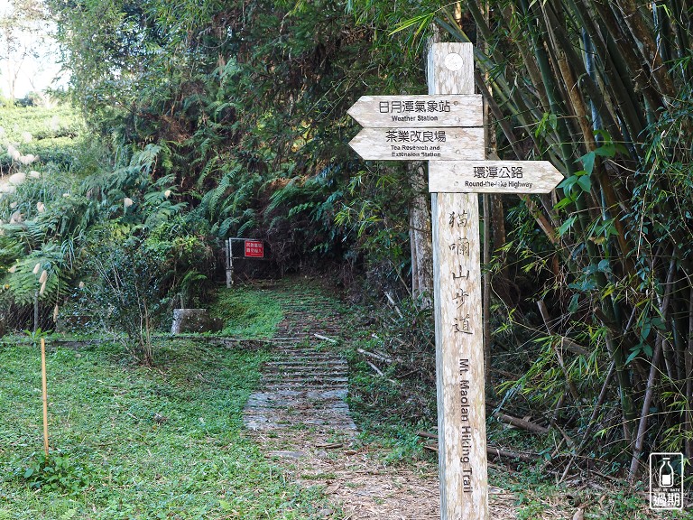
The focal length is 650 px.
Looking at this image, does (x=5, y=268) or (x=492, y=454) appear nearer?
(x=492, y=454)

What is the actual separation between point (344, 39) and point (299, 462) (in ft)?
15.6

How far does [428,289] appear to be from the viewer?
798 cm

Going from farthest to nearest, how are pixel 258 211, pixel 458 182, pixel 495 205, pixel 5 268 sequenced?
pixel 258 211 → pixel 5 268 → pixel 495 205 → pixel 458 182

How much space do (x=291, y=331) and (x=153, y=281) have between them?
2.58 m

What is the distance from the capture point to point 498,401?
17.5 ft

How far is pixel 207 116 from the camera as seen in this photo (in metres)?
15.3

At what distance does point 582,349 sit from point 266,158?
11.7 m

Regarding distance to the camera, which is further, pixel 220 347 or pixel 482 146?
pixel 220 347

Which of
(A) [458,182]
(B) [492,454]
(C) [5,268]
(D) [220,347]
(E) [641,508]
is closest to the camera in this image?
(A) [458,182]

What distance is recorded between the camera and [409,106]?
9.09ft

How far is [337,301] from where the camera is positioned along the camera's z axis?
41.1 ft

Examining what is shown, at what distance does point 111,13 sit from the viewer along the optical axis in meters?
12.0

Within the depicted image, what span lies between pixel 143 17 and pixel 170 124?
2.44 metres

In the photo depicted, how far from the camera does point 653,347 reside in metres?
3.57

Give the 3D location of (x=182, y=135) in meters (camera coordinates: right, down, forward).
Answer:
(-3.91, -2.96, 15.52)

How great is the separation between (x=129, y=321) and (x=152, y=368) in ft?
2.12

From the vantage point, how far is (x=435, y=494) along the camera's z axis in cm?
402

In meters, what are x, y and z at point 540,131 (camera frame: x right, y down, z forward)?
(1.01, -0.67, 3.38)

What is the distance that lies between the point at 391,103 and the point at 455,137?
314mm

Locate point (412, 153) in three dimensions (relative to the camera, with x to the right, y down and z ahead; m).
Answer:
(0.28, -0.46, 2.78)

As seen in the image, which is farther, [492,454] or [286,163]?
[286,163]

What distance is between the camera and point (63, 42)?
43.4ft
